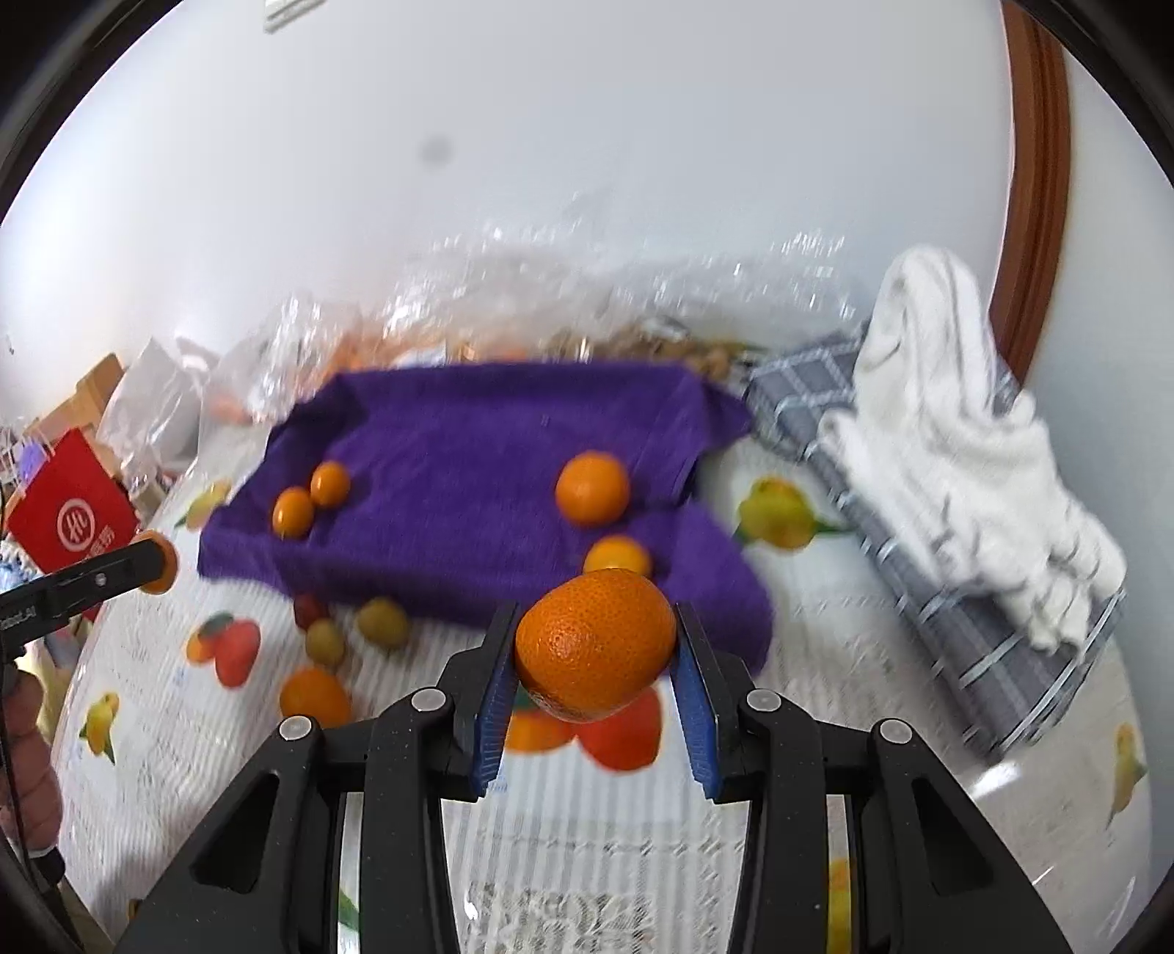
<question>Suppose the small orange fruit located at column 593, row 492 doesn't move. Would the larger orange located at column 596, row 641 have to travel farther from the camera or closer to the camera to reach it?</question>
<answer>farther</answer>
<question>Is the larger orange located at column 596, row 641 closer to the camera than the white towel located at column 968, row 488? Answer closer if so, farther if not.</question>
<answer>closer</answer>
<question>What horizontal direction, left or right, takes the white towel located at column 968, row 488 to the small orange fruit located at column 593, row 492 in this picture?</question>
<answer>left</answer>
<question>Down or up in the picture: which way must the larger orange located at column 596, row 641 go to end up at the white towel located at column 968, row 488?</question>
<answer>up</answer>
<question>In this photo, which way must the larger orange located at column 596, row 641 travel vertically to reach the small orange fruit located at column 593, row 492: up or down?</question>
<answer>up</answer>
